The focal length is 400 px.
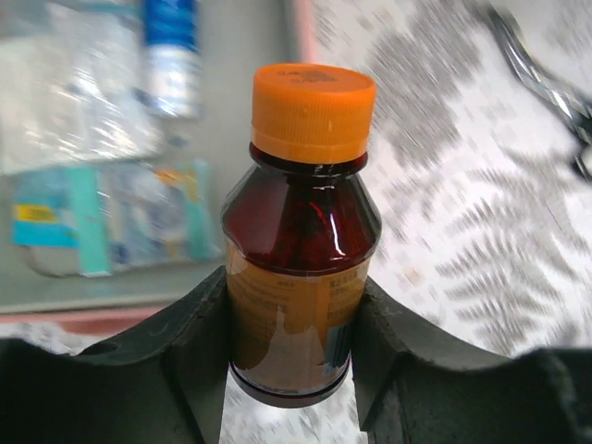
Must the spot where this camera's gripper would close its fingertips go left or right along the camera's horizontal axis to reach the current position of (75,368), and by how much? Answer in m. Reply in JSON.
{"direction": "left", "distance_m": 0.022}

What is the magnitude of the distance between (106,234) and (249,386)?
0.20m

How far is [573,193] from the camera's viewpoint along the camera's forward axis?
0.28 m

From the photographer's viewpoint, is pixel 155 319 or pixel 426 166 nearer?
pixel 155 319

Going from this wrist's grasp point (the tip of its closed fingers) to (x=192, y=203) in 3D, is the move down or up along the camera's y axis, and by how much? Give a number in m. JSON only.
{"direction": "up", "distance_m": 0.033}

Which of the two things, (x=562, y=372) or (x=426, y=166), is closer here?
(x=562, y=372)

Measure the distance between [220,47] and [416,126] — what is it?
5.84 inches

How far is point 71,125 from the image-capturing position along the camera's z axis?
269mm

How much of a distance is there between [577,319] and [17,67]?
43.5cm

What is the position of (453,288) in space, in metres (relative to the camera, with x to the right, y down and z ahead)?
(0.117, 0.049, 0.294)

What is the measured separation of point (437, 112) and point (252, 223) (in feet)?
0.73

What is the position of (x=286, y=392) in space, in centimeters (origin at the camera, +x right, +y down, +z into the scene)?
(-0.3, 5.2, 12.0)

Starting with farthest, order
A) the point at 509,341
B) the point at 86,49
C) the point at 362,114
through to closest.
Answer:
the point at 509,341 > the point at 86,49 > the point at 362,114

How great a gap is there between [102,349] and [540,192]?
29.6 centimetres

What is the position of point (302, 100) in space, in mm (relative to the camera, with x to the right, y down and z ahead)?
(1, -25, 83)

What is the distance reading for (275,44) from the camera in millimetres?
278

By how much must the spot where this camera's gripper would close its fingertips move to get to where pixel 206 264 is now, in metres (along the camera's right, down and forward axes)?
(-0.064, 0.011, 0.146)

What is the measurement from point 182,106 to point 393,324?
221 mm

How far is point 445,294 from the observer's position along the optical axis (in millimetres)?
295

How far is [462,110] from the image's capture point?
27.6 centimetres

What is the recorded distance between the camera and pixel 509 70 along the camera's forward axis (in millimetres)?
269

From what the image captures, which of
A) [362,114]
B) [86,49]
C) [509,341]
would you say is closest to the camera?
[362,114]

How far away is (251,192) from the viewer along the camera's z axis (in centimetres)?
10.0

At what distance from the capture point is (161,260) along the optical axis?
287mm

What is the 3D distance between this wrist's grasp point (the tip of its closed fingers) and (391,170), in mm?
165

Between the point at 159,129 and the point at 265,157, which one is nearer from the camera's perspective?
the point at 265,157

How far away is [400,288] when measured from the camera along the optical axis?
29.8 centimetres
